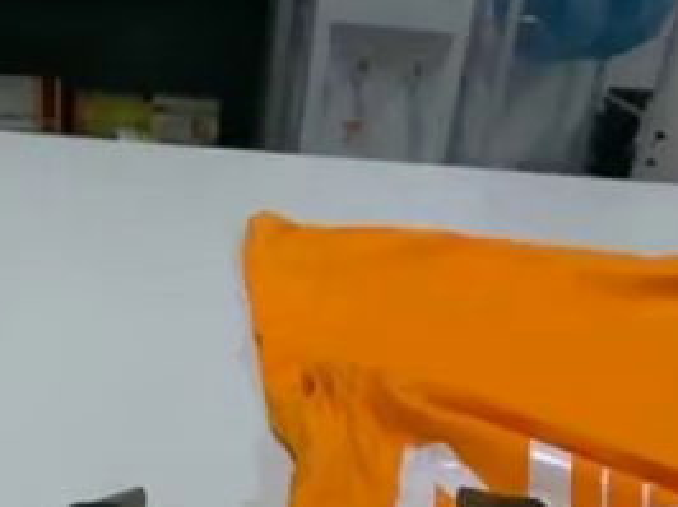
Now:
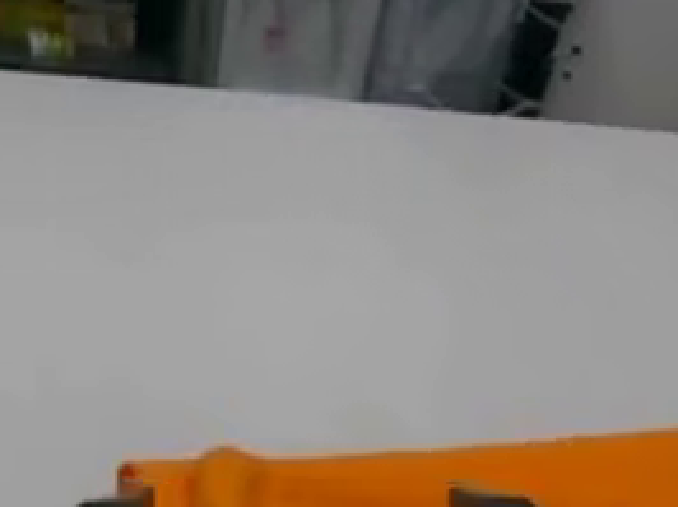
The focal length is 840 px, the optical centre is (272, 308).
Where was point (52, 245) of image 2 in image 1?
[132, 286]
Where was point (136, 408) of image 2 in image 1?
[212, 433]
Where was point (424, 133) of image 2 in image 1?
[506, 192]
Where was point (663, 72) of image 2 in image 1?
out of view
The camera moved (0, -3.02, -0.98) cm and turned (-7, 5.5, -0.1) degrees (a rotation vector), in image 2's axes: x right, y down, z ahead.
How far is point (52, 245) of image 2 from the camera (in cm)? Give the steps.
In image 1: (132, 286)
Lens distortion: small
Without the rotation = (132, 286) rotated by (7, -5.5, 0.1) degrees = (46, 180)
Disparity in y = 180 - 245 = -65 px
Pixels from centre = 180 - 308 = -128 px
Depth = (focal length * move down - pixels from centre * move ahead) / disparity = (840 * (-3.02) - (-128) * (-0.98)) / (-65) = (-2536.8 - 125.44) / (-65) = -2662.24 / (-65) = 41.0 cm
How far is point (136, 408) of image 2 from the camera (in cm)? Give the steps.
In image 1: (212, 433)
Lens distortion: small
Without the rotation = (212, 433) rotated by (7, -5.5, 0.1) degrees = (131, 330)
Disparity in y = 330 - 408 = -78 px
Pixels from centre = 330 - 308 = 22 px
Depth = (focal length * move down - pixels from centre * move ahead) / disparity = (840 * (-3.02) - 22 * (-0.98)) / (-78) = (-2536.8 - (-21.56)) / (-78) = -2515.24 / (-78) = 32.2 cm
